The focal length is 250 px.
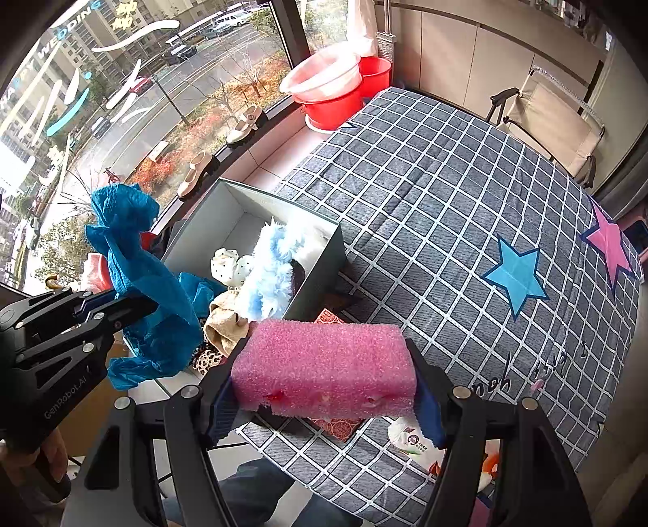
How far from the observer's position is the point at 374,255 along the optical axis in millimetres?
355

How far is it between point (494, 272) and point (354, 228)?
8.98 inches

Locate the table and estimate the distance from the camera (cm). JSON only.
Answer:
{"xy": [445, 203], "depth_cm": 36.1}

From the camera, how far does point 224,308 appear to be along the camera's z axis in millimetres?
294

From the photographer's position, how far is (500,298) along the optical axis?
0.996ft

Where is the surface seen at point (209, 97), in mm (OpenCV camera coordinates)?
(-551, -849, 859)

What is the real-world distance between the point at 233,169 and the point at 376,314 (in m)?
1.077

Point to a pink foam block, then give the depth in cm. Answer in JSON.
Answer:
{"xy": [324, 364], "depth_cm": 9.0}

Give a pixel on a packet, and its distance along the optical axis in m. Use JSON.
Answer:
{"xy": [413, 442], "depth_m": 0.219}

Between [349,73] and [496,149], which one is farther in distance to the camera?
[349,73]

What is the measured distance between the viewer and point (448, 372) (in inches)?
11.38

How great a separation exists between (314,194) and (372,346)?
1.141ft

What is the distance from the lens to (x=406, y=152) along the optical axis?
40.1 centimetres

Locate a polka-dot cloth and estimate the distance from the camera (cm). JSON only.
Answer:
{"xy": [231, 265], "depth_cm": 31.5}

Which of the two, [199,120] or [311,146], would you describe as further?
[311,146]

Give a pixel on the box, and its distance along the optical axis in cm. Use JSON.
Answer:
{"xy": [320, 268], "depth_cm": 27.7}

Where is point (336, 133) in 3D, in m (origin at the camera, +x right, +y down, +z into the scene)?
(0.021, -0.287, 0.441)

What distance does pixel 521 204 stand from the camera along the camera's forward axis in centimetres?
33.6

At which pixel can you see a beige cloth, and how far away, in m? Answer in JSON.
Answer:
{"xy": [222, 319], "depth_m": 0.280}

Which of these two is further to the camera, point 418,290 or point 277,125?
point 277,125

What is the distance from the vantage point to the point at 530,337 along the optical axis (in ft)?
0.902

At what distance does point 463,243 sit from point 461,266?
4.0 cm

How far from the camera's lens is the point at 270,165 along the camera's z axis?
118.0 cm
